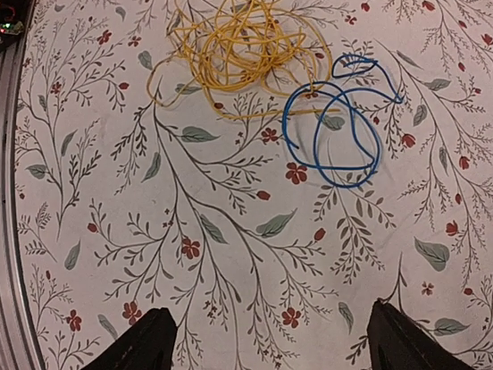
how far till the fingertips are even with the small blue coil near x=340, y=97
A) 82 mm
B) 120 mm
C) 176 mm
C)
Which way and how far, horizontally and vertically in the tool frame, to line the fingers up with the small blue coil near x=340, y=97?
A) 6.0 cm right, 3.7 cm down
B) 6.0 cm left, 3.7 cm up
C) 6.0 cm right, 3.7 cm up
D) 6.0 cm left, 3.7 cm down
C)
